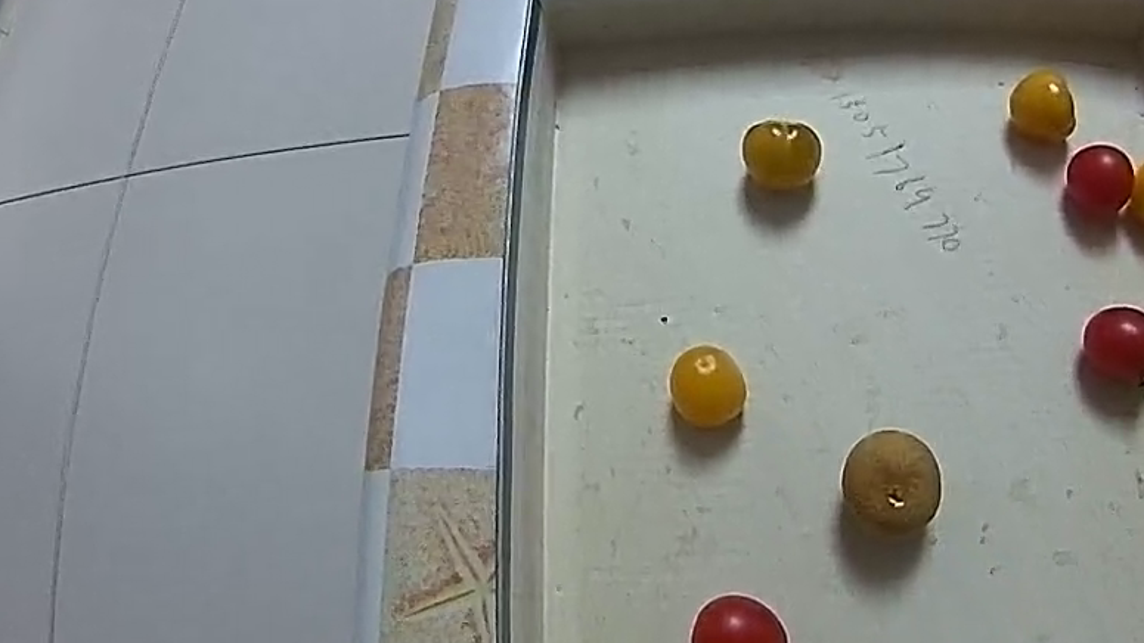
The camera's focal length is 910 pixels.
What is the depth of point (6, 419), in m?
0.945
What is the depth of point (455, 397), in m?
0.266
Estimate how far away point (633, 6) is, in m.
0.267
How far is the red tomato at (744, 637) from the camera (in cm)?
22.8
